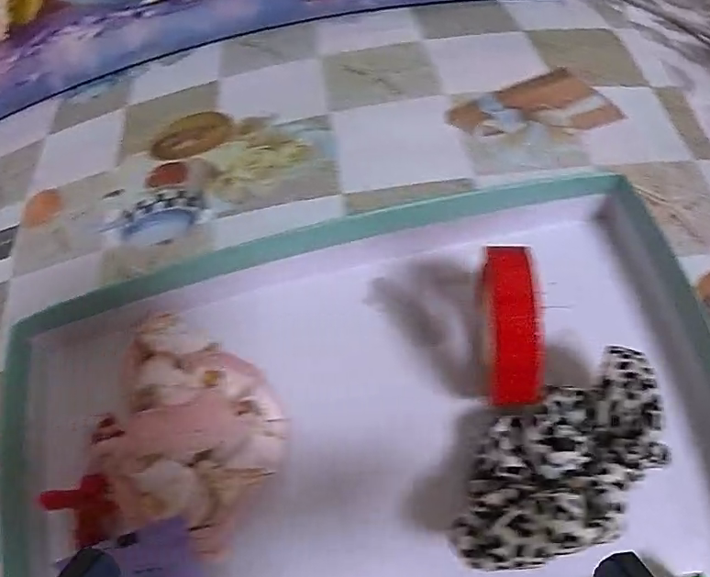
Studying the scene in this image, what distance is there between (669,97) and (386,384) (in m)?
0.25

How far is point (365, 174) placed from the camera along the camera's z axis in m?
0.28

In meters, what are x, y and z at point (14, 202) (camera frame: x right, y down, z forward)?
(-0.222, -0.066, 0.321)

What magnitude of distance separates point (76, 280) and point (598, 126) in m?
0.29

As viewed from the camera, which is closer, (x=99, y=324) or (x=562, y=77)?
(x=99, y=324)

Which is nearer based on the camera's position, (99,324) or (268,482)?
(268,482)

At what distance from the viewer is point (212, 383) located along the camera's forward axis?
200mm

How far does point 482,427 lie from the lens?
0.21 m

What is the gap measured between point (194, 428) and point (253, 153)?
6.67 inches

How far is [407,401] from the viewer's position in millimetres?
217

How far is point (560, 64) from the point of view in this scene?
0.32 meters

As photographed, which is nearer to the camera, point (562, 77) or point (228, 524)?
point (228, 524)

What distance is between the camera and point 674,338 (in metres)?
0.21

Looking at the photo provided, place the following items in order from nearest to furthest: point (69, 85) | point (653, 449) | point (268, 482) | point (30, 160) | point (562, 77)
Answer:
point (653, 449), point (268, 482), point (562, 77), point (30, 160), point (69, 85)

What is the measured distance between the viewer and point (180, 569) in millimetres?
167

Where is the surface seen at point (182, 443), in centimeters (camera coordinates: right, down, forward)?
(-6.0, 5.2, 18.4)

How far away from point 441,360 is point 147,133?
0.764ft

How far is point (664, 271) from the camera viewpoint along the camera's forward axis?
0.21m

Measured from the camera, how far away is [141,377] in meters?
0.20

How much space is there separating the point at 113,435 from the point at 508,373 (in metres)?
0.15

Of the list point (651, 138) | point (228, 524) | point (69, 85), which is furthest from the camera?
point (69, 85)

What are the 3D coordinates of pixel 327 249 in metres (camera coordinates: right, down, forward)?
(-0.012, -0.017, 0.245)

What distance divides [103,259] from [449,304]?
0.593 ft
